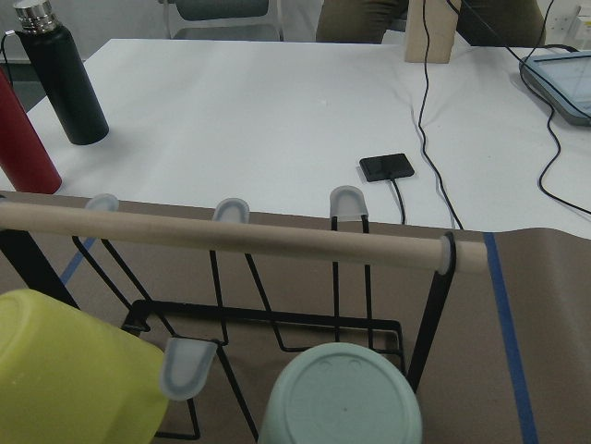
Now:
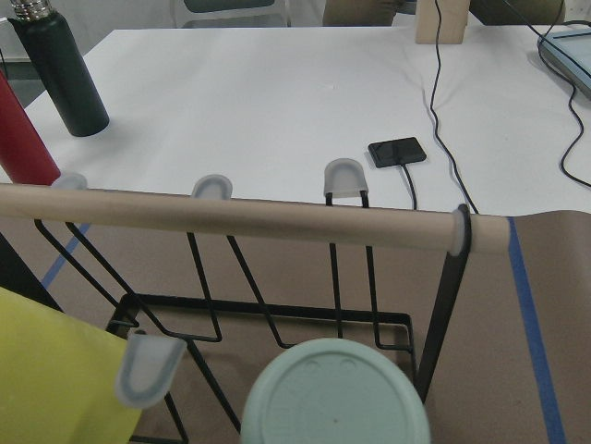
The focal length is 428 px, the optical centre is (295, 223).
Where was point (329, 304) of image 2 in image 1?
[328, 312]
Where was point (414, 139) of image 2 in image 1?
[403, 155]
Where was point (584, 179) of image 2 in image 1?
[561, 197]
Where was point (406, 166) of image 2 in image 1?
[396, 180]
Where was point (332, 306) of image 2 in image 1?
[332, 314]
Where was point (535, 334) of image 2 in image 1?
[511, 340]
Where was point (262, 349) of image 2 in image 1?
[264, 352]
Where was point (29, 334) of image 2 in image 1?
[77, 337]
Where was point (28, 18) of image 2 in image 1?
[34, 31]
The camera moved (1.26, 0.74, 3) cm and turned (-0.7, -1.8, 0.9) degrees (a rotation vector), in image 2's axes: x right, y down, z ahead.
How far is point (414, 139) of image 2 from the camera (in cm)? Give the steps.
In image 1: (403, 155)
Lens distortion: small
Without the rotation = (403, 155) rotated by (0.7, 1.8, -0.9) degrees = (417, 147)
Disparity in y = 147 − 139 = 8 px, too small to triangulate
Depth ≈ 64.1 cm
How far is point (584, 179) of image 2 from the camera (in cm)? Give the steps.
In image 1: (561, 197)
Lens distortion: small
Without the rotation = (561, 197) rotated by (0.7, 1.8, -0.9) degrees = (580, 187)
Disparity in y = 187 − 179 = 8 px, too small to triangulate
Depth ≈ 57.0 cm
